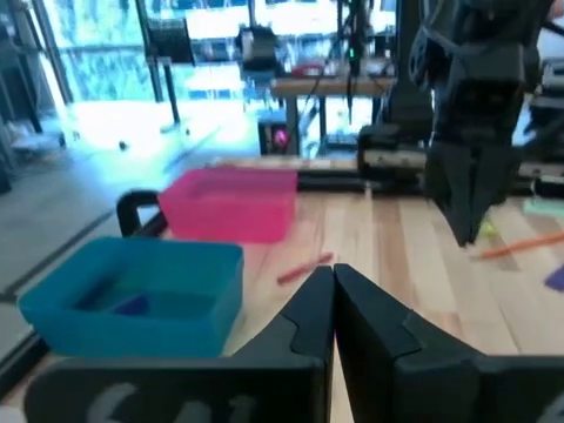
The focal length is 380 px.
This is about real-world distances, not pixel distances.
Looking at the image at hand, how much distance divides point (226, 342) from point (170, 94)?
3.898m

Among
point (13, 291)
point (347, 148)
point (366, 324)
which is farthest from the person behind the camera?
point (347, 148)

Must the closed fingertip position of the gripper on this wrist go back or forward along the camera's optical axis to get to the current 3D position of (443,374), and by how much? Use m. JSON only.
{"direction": "back", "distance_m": 0.067}

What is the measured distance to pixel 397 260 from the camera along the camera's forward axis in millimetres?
477

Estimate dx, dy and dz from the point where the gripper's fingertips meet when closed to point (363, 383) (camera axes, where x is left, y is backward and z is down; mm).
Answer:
(-2, 35, 14)

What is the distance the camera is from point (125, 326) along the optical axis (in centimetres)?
32.2

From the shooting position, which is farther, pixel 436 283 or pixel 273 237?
pixel 273 237

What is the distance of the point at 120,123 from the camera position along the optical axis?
407.0 cm

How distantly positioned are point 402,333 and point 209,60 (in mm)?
3968

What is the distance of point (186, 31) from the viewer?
11.520 ft

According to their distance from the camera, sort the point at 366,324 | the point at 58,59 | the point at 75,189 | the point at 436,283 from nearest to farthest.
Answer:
the point at 366,324, the point at 436,283, the point at 75,189, the point at 58,59

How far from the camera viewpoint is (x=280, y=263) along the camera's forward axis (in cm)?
48.7

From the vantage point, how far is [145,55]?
3.692m

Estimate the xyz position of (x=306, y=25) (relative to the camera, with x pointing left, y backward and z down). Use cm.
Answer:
(-23.1, -360.3, -176.2)

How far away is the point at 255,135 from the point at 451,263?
344.5cm

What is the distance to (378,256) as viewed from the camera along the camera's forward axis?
0.485 meters

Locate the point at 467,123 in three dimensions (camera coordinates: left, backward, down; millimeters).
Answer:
(-147, -296, -69)

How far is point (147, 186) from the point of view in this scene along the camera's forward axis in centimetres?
279.2

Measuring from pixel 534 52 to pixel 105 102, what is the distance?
467.3 centimetres

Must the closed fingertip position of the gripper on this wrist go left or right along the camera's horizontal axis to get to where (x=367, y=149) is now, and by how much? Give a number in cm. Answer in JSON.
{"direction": "right", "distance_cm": 6.0}

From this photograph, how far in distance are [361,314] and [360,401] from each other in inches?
0.75

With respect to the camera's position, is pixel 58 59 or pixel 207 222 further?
pixel 58 59

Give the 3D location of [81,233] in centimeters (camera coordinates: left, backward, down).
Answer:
(115.0, -221.9, 12.6)

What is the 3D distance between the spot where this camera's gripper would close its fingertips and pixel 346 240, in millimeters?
425

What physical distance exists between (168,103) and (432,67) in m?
4.128

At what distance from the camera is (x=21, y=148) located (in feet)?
10.902

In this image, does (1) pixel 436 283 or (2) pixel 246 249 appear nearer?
(1) pixel 436 283
